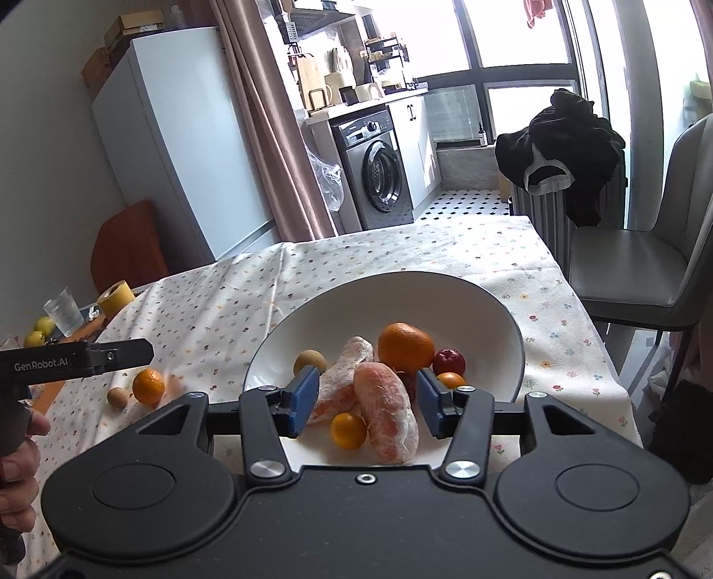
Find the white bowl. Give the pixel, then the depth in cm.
(445, 285), 28.1 centimetres
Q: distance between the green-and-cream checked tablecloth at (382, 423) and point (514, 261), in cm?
Not in the image
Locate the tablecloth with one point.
(214, 311)
